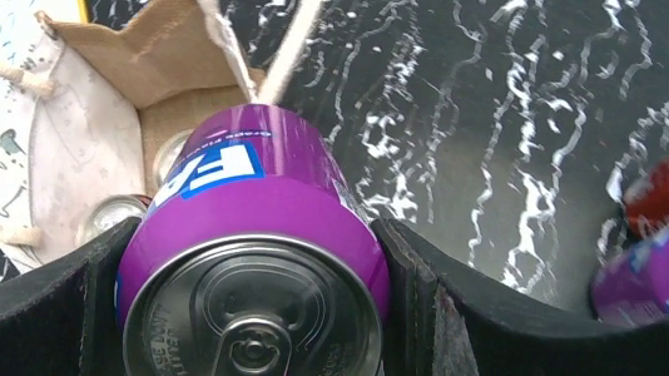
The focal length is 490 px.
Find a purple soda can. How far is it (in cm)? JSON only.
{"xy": [253, 283], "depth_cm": 10.2}
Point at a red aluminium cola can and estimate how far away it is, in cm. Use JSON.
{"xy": [657, 199], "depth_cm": 30.6}
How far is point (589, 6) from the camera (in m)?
0.429
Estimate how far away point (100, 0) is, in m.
0.565
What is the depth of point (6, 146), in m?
0.328
